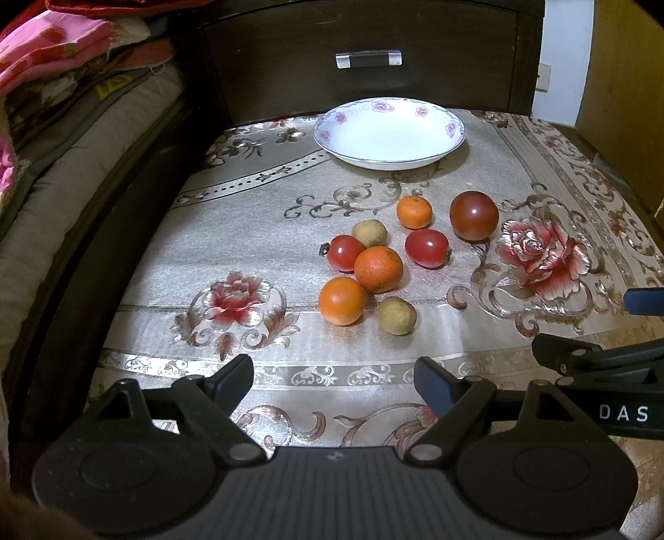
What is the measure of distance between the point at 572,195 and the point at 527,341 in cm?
21.1

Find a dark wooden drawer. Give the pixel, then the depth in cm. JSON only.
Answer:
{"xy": [291, 62], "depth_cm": 34.8}

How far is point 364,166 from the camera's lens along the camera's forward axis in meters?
0.300

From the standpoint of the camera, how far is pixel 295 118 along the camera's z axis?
413 millimetres

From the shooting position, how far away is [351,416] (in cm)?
17.5

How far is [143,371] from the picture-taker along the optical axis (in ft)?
0.663

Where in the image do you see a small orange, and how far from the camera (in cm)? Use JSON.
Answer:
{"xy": [414, 212], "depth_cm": 24.9}

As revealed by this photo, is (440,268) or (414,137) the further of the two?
(414,137)

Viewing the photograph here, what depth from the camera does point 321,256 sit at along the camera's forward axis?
254 millimetres

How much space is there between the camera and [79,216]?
0.209 meters

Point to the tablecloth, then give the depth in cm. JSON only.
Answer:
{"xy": [257, 258], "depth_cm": 26.1}

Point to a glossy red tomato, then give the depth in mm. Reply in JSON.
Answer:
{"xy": [345, 252], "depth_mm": 225}

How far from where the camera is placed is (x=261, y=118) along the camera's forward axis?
1.378ft

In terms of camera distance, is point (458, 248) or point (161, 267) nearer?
point (458, 248)

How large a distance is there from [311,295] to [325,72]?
0.335 m

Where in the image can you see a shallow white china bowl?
(450,143)

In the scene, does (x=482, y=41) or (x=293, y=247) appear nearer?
(x=293, y=247)

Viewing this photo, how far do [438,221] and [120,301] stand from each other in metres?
0.312

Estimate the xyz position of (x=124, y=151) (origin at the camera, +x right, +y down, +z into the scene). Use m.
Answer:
(-0.237, -0.155, 0.265)

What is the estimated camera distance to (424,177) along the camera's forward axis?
30.5 cm

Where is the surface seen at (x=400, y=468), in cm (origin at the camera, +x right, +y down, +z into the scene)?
(1.3, 3.6, 5.4)

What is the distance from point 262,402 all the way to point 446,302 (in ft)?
0.474

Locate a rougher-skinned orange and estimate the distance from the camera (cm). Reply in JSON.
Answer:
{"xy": [378, 269], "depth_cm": 20.7}
